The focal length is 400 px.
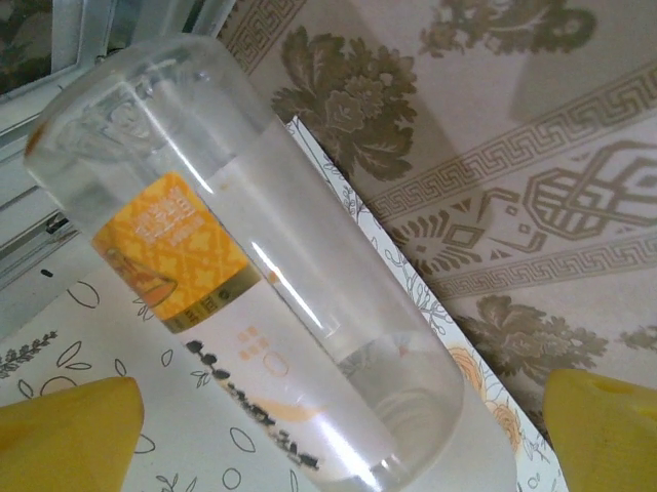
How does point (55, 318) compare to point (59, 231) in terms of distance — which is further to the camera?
point (59, 231)

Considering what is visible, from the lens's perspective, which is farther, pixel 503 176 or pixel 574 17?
pixel 503 176

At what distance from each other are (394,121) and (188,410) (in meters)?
0.12

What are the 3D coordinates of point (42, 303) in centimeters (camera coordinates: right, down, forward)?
(-7.9, 1.6, 10.8)

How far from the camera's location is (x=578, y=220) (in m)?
0.14

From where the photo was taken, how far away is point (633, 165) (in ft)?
0.39

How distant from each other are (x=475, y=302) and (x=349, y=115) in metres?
0.11

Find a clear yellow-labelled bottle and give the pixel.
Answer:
[237,278]

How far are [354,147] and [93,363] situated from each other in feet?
0.40

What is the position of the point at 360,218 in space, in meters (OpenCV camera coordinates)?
(0.013, -0.013, 0.180)

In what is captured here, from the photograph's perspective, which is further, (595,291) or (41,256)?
(595,291)

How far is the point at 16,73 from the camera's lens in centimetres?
14.5

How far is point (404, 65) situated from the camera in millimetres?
134

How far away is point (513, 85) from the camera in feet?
0.40

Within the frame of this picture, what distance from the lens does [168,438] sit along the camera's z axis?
11.7cm

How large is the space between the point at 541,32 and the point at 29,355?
16.1 cm

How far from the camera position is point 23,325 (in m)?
0.10

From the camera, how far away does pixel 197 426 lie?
12.2 cm
